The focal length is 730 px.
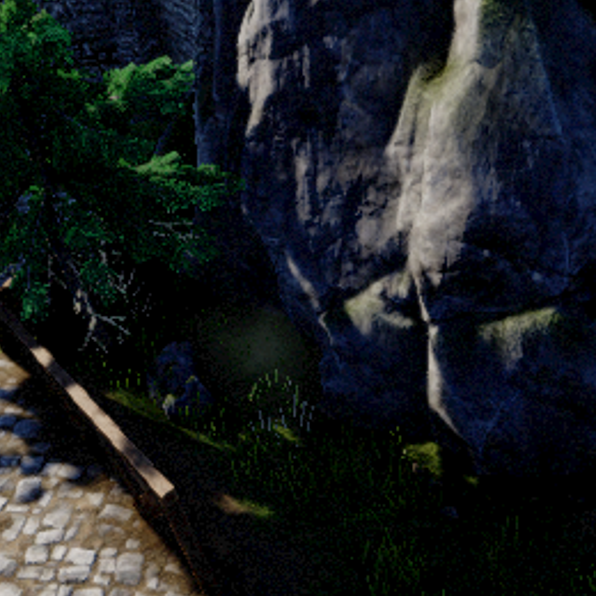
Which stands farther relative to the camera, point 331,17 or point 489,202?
point 331,17

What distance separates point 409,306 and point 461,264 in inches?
49.7

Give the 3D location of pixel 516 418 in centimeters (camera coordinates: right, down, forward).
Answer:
(290, 153, 1021)

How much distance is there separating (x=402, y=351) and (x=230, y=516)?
135 inches

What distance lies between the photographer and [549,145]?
9121 mm

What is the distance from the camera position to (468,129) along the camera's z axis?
9529 millimetres

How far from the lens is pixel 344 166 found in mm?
11110

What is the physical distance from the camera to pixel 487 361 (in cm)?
1020

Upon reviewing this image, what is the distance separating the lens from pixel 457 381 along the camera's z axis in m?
10.5

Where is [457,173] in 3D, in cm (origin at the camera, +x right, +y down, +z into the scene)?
(211, -171, 973)

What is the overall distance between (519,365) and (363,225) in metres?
2.98

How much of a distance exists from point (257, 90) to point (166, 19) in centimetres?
1125

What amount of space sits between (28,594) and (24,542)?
0.72 m

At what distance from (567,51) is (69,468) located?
8501 mm

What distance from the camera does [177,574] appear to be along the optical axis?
891 cm

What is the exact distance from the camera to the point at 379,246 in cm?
1104

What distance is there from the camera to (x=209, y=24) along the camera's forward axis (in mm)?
15105

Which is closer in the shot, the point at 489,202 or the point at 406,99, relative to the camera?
the point at 489,202

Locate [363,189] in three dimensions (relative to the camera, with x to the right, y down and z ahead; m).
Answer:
(0.98, -1.70, 11.03)

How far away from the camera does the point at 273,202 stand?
11971mm

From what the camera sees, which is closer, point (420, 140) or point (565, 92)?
point (565, 92)
